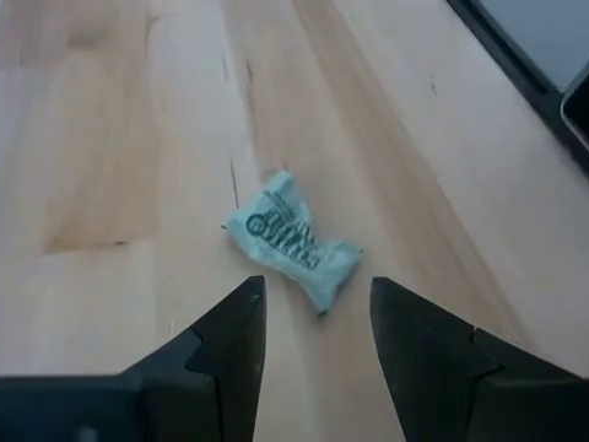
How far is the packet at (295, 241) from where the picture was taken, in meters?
0.146 m.
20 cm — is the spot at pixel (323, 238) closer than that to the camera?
Yes.
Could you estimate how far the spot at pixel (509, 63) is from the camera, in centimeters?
21.6 cm.
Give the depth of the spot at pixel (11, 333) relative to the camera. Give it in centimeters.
13.1 cm.
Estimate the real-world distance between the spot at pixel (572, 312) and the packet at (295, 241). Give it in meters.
0.101 m.
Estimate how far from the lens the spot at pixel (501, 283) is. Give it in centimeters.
14.7 cm.
